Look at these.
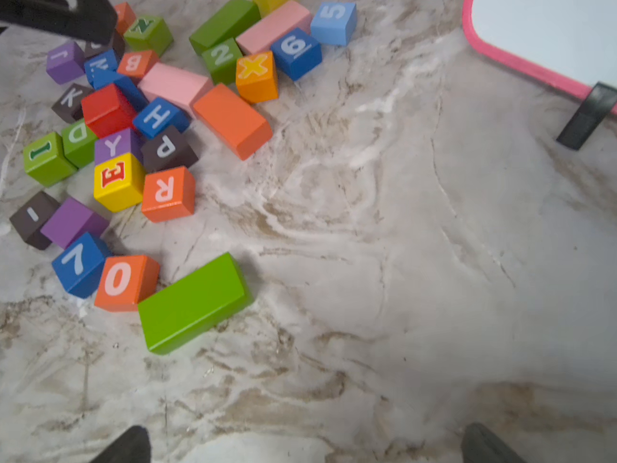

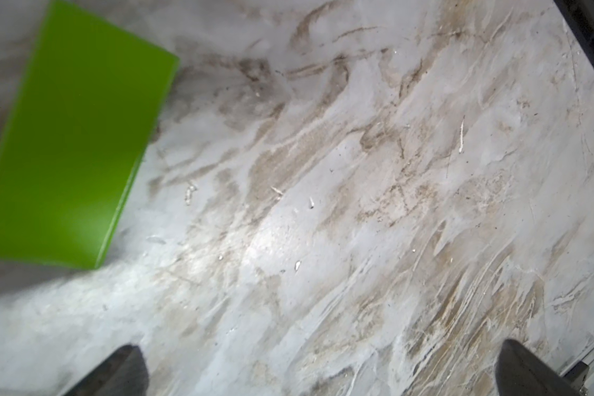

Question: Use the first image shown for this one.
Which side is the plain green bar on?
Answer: Left.

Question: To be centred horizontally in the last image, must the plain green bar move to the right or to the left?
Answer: Right.

